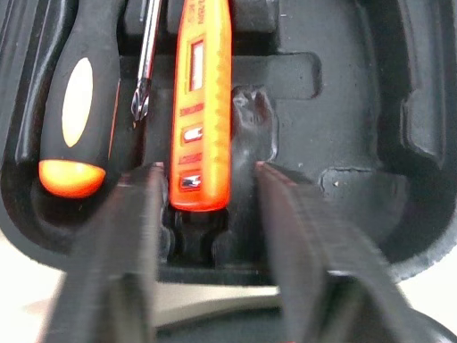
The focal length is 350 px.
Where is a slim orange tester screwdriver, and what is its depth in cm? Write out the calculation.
Position in the image: (200, 75)
Opposite edges: (176, 75), (230, 77)
Span in the image = √((230 - 176)² + (77 - 75)²) = 54 px
Real span ≈ 1.8 cm
Distance from the camera = focal length × real span / span in the image = 350 × 1.8 / 54 = 11.7 cm
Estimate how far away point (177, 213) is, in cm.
10.7
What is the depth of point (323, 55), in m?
0.125
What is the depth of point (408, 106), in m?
0.102
